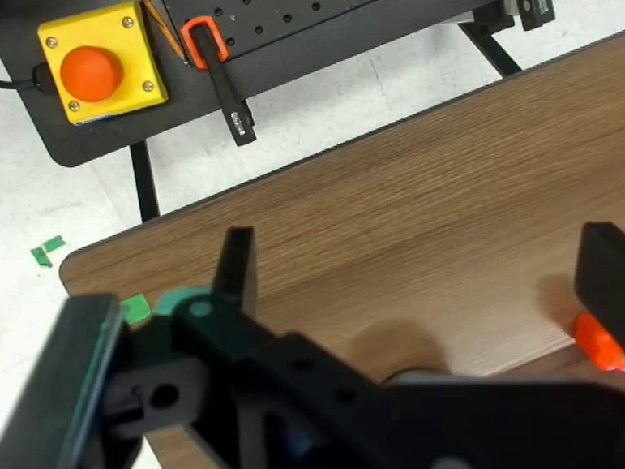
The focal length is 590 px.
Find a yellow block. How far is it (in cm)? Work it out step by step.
Position in the image: (109, 29)
Edge pixels: (85, 12), (118, 114)
Apparent span = sqrt((118 - 85)^2 + (114 - 12)^2) = 107 px
Actual span ≈ 7.5 cm
Distance = focal length * actual span / apparent span = 590 * 7.5 / 107 = 41.4 cm
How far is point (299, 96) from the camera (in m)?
1.165
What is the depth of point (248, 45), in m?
0.489
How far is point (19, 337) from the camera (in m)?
1.256
